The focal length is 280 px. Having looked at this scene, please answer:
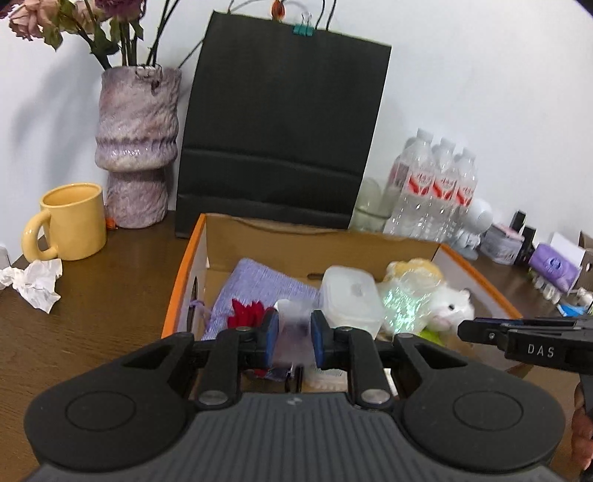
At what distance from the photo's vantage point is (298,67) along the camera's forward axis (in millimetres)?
312

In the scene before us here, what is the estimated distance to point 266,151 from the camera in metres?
0.358

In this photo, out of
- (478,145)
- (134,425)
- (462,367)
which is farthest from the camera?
(478,145)

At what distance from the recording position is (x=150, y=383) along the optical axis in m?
0.059

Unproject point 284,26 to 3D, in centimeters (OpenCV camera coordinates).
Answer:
(-1.4, -29.8, 28.6)

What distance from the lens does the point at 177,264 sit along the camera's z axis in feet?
1.074

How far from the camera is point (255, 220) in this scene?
1.029 ft

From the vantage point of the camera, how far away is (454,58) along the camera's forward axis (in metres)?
0.403

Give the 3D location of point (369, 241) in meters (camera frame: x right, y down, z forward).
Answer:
(0.094, -0.009, 0.347)

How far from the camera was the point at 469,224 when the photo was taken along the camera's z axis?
0.539 m

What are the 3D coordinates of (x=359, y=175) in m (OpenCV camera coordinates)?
(0.092, -0.104, 0.382)

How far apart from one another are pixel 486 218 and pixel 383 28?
0.453m

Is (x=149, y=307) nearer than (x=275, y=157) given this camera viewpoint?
Yes

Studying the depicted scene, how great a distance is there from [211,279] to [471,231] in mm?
560

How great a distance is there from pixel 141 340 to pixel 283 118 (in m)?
0.311

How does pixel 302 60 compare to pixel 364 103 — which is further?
pixel 364 103

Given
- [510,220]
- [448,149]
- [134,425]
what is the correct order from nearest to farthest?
[134,425] < [448,149] < [510,220]

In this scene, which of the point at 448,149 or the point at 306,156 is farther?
the point at 448,149

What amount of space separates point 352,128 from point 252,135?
0.136 metres

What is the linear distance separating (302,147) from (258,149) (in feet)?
0.192

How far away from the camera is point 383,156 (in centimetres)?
50.1

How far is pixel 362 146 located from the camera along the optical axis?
14.25 inches

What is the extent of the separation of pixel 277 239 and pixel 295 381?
169mm
